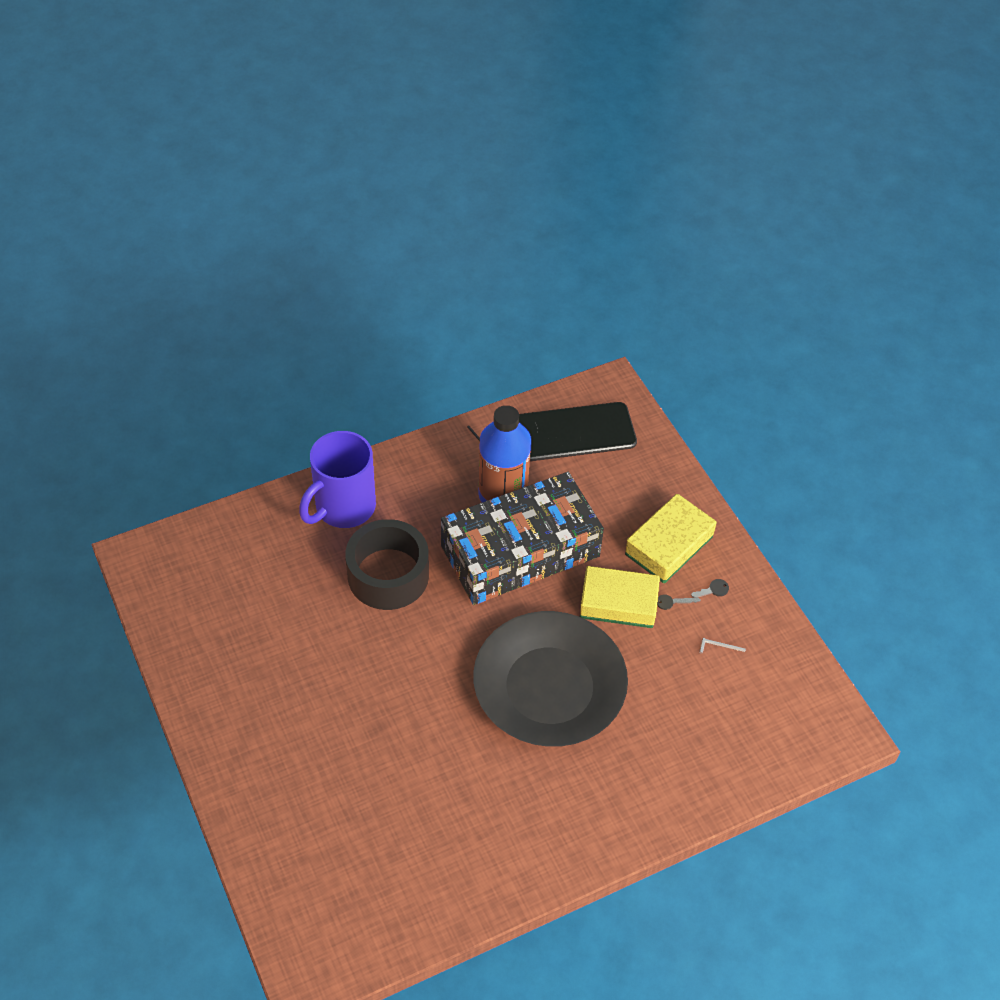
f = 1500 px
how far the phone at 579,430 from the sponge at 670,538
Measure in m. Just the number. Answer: 0.21
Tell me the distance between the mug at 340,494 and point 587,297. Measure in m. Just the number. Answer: 1.43
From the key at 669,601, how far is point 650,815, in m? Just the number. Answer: 0.28
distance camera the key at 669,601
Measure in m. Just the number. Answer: 1.79
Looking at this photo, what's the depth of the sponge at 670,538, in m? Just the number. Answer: 1.81
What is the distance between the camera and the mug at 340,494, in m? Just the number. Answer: 1.79
